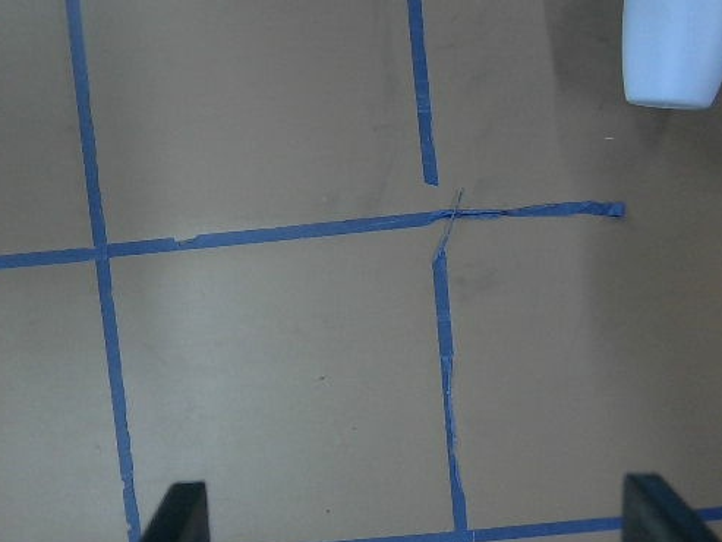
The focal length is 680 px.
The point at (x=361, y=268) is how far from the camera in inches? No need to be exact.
20
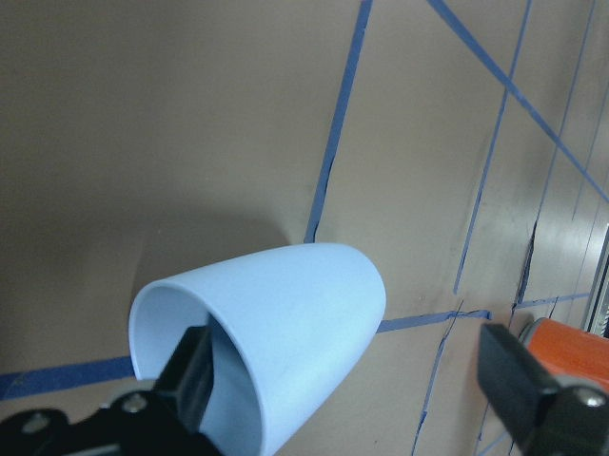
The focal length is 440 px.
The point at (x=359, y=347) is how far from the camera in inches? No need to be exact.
8
